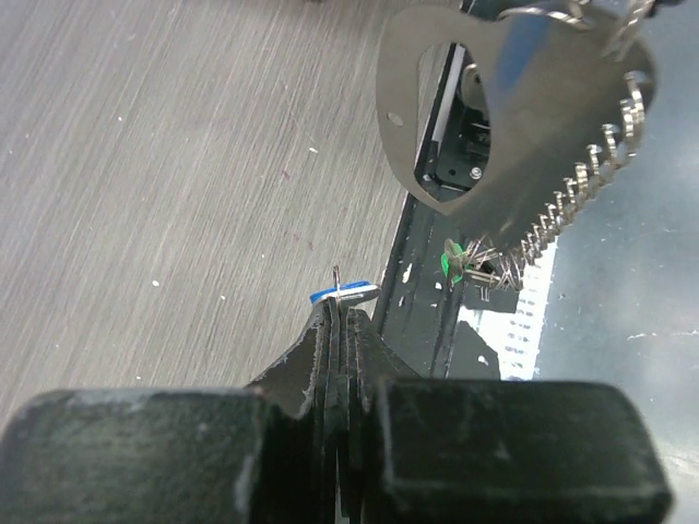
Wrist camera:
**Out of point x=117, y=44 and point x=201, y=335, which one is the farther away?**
point x=117, y=44

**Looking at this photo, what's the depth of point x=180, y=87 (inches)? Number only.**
16.6

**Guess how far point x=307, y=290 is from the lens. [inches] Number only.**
14.5

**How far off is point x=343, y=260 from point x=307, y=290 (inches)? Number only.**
1.6

